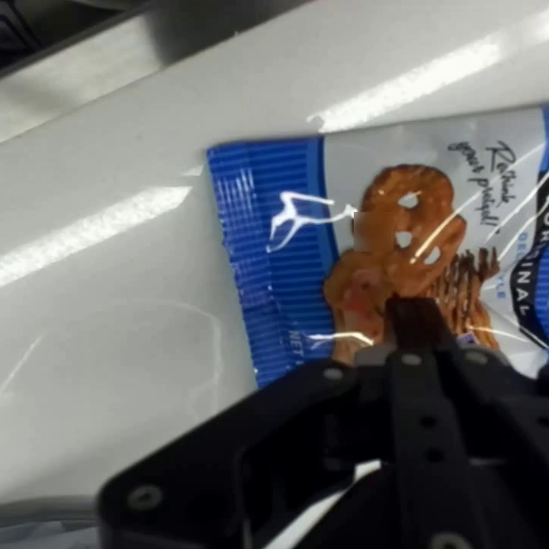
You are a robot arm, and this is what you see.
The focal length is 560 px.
narrower than 2 inches, the pretzel near (427, 219)?
Answer:
Yes.
Quick one: depth of the pretzel near (427, 219)?
Answer:
7.3 inches.
